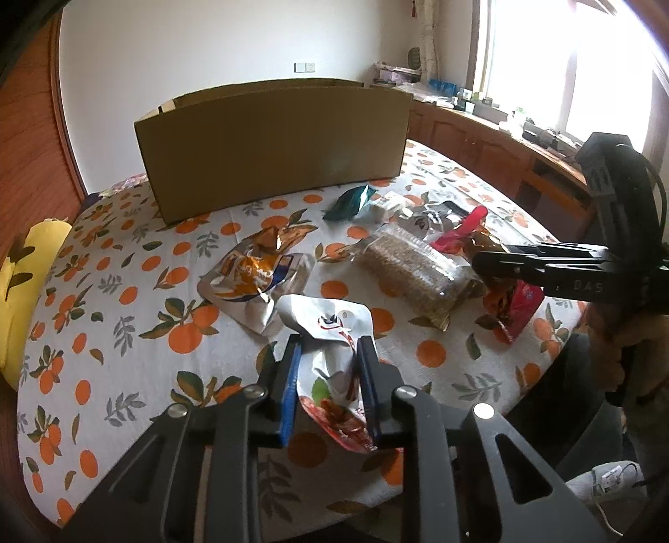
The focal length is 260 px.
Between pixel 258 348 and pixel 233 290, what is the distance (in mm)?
49

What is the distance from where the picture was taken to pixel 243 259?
0.180m

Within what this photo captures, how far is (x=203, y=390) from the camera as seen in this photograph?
127 millimetres

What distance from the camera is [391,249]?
19.0cm

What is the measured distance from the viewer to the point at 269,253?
0.188 m

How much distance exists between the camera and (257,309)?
0.166 metres

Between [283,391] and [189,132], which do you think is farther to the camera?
[189,132]

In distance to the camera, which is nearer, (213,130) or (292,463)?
(292,463)

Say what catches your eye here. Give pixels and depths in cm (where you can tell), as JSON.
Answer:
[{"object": "yellow cushion", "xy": [25, 267]}, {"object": "orange-print tablecloth", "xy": [105, 293]}, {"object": "open cardboard box", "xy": [272, 142], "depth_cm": 22.6}, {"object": "teal packet", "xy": [349, 203], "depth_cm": 24.7}, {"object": "pack", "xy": [512, 307], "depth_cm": 16.9}]

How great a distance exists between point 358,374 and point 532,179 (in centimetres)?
139.7

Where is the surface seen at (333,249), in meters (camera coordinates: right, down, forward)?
(0.000, -0.024, 0.218)

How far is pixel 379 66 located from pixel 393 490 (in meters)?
2.458

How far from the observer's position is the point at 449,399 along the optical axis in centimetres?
13.1

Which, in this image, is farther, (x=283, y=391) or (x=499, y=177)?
(x=499, y=177)

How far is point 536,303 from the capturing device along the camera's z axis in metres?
0.159

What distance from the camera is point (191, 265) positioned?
0.647 feet

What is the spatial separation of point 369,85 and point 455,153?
1115 mm

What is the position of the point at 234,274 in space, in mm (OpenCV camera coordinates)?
(-71, -2, 177)
